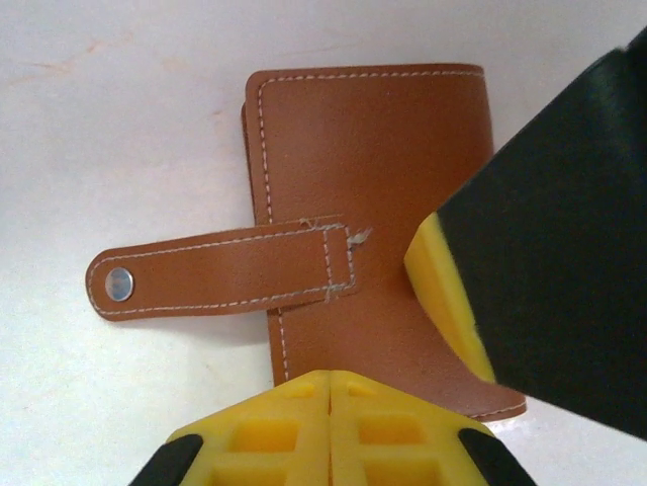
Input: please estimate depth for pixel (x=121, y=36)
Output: 12.3 cm
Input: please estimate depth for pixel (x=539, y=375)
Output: 6.9 cm
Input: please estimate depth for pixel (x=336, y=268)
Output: 10.8 cm
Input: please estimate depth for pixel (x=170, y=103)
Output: 12.4 cm
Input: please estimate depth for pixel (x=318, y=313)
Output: 10.8 cm
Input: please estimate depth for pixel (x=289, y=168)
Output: 10.8 cm
